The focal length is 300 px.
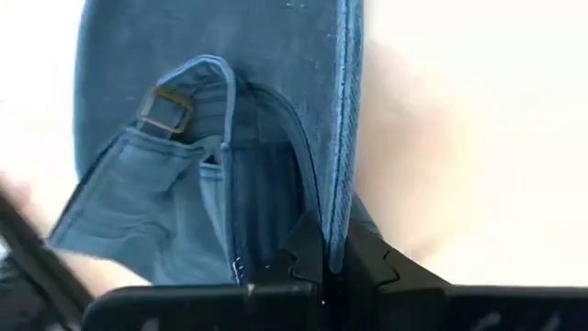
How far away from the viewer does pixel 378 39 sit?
14.2cm

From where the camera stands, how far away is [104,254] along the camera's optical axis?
17.0 centimetres

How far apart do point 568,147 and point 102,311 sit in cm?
16.7

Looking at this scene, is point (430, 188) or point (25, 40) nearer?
point (430, 188)

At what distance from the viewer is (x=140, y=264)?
0.585 feet

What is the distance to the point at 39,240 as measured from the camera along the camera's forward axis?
0.219 m

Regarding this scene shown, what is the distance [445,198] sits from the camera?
14.8 centimetres

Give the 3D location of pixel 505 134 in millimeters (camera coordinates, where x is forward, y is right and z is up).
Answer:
(132, 94, 15)

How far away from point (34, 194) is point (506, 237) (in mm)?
323

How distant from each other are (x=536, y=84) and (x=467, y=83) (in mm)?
26

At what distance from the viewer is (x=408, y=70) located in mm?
140

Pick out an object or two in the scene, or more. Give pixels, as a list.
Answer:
- blue hat [230, 138]

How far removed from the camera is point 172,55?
16.8 centimetres

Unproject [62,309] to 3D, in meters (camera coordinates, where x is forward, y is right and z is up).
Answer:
(0.203, -0.161, -0.097)

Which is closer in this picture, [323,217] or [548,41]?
[323,217]

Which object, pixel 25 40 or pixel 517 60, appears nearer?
pixel 517 60

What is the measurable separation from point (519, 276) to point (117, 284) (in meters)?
0.257

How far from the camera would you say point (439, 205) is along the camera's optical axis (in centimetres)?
14.9
